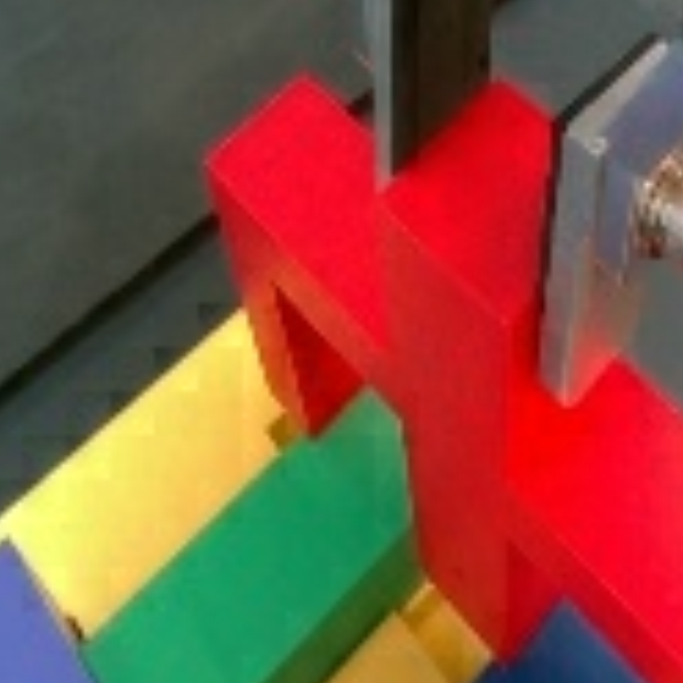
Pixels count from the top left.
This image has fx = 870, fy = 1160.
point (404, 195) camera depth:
15.1 cm
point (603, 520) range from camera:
15.4 cm
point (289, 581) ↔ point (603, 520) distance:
9.6 cm
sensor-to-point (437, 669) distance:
23.6 cm
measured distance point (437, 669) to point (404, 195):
12.3 cm
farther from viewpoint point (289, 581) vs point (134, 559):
point (134, 559)
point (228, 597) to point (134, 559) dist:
5.1 cm
